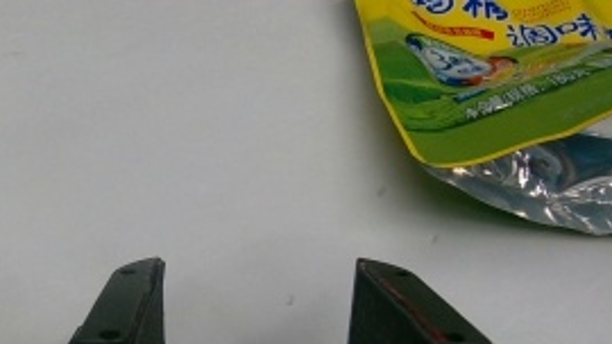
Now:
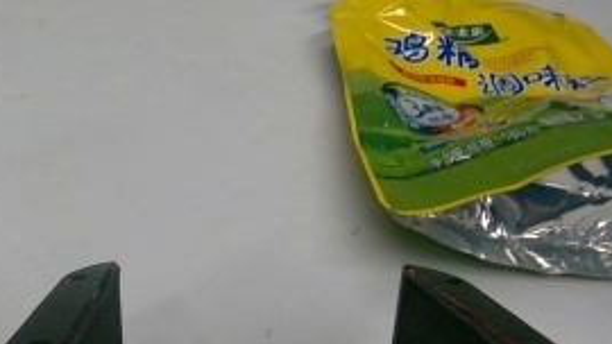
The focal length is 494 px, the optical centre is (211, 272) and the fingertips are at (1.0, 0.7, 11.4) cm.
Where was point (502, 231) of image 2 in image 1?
[541, 190]
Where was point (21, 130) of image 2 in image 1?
[17, 89]
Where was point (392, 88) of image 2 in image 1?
[417, 38]
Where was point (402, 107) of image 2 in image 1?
[428, 59]
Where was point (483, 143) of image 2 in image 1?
[526, 90]
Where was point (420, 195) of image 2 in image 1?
[456, 148]
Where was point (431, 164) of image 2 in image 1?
[467, 114]
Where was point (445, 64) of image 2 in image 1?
[471, 15]
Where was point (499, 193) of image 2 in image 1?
[544, 144]
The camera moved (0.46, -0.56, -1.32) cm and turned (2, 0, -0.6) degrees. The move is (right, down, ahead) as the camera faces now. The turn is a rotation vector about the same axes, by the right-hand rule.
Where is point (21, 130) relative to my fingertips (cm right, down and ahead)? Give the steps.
Match in image 1: (17, 89)
Lens distortion: small
Corrected for the turn = (17, 89) rotated by (-2, 0, 0.6) degrees = (21, 106)
Parallax in y = 106 - 130 = -24 px
Pixels from centre = 106 - 272 = -166 px
Depth = (focal length · move down - pixels from centre · move ahead) / parallax = (494 · (-0.56) - (-166) · (-1.32)) / (-24) = (-276.64 - 219.12) / (-24) = -495.76 / (-24) = 20.7 cm
Right of the camera = (x - centre x) · depth / focal length = (21 - 211) · 20.7 / 494 = -8.0 cm
Down from the camera = (y - centre y) · depth / focal length = (130 - 272) · 20.7 / 494 = -6.0 cm
Offset = (right, down, depth) - fingertips = (-8.0, -6.0, 20.7) - (1.0, 0.7, 11.4) = (-9.0, -6.7, 9.3) cm
Is that point where the fingertips would close? no
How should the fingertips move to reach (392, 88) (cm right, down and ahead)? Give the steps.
Match in image 1: (417, 38)
Lens distortion: small
Corrected for the turn = (417, 38) rotated by (-2, 0, 0.6) degrees = (416, 61)
Parallax in y = 61 - 88 = -27 px
Pixels from centre = 61 - 272 = -211 px
Depth = (focal length · move down - pixels from centre · move ahead) / parallax = (494 · (-0.56) - (-211) · (-1.32)) / (-27) = (-276.64 - 278.52) / (-27) = -555.16 / (-27) = 20.6 cm
Right of the camera = (x - centre x) · depth / focal length = (392 - 211) · 20.6 / 494 = 7.5 cm
Down from the camera = (y - centre y) · depth / focal length = (88 - 272) · 20.6 / 494 = -7.7 cm
Offset = (right, down, depth) - fingertips = (7.5, -7.7, 20.6) - (1.0, 0.7, 11.4) = (6.5, -8.4, 9.2) cm
Is that point where the fingertips would close? no
